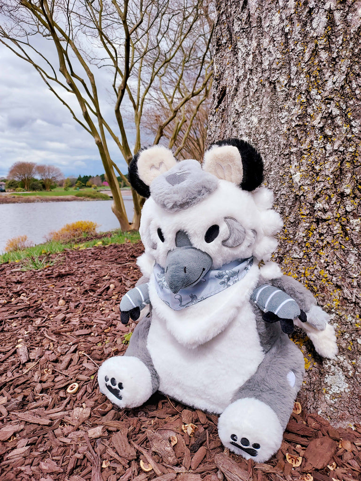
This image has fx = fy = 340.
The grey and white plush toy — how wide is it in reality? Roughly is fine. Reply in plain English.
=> Around 0.24m, I'd say.
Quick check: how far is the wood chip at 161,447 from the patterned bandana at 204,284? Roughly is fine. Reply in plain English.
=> approx 0.23m
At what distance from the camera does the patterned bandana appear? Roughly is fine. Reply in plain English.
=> Maybe 0.43m.
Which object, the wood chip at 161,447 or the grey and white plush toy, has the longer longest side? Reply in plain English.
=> The grey and white plush toy wins.
